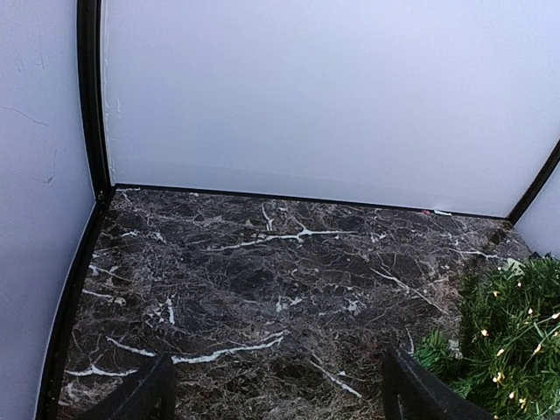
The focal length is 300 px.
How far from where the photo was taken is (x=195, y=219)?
0.500 m

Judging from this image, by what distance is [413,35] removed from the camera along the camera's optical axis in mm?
428

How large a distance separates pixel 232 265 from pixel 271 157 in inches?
8.90

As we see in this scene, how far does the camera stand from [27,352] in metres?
0.248

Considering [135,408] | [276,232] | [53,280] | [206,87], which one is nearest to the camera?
[135,408]

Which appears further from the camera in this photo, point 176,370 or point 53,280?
point 53,280

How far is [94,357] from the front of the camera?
28.9 cm

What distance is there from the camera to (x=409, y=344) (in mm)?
394

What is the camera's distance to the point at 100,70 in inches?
15.55

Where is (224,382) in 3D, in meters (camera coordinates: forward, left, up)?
(0.310, 0.057, -0.201)

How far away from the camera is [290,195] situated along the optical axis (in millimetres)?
629

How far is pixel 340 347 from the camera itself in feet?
1.230

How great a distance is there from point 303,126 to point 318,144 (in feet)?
0.169

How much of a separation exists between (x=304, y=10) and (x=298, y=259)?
1.305ft

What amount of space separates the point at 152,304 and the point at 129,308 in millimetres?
32

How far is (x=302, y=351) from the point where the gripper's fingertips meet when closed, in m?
0.300

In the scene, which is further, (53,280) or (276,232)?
(276,232)

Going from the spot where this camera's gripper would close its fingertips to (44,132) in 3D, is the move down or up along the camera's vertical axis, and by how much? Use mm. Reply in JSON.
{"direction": "up", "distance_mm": 155}

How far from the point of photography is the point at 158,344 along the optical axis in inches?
12.84

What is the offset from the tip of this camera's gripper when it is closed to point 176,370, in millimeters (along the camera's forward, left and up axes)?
(216, 116, -133)

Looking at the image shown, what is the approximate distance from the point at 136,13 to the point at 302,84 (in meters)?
0.295

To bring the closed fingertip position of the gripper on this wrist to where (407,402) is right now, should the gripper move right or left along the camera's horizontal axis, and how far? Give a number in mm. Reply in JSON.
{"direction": "right", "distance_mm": 37}

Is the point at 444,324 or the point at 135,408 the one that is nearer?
the point at 135,408

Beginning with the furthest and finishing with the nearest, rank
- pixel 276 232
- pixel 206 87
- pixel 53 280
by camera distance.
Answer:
pixel 276 232 → pixel 206 87 → pixel 53 280

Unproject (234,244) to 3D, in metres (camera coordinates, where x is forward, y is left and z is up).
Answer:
(0.477, 0.060, -0.053)

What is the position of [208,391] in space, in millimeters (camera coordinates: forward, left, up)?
(297, 73, -206)

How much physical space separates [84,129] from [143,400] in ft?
1.639
